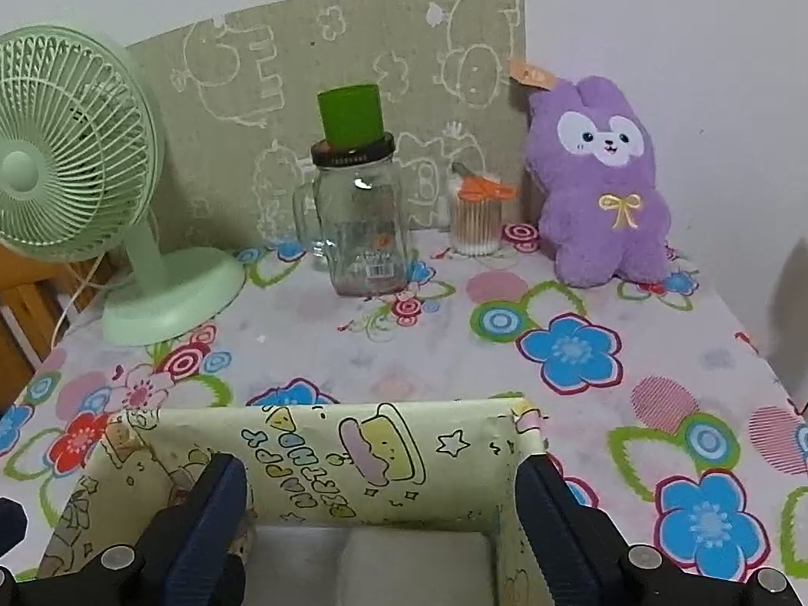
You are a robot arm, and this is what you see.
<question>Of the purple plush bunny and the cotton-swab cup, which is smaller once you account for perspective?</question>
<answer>cotton-swab cup</answer>
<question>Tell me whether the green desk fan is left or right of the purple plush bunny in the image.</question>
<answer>left</answer>
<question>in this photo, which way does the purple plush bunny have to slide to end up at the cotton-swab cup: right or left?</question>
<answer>left</answer>
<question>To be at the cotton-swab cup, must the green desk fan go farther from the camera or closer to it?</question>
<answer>farther</answer>
